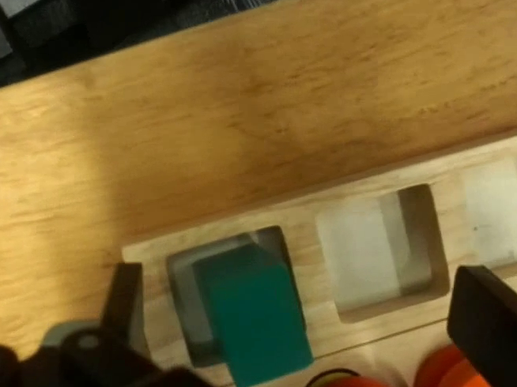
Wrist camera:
Depth of the green block at 264,325 from the viewer? Give it in metres. 0.162m.
I need the width of the green block at 264,325. Give it in metres. 0.025m.
Estimate the actual length of the green block at 264,325. Give it in metres. 0.040m.
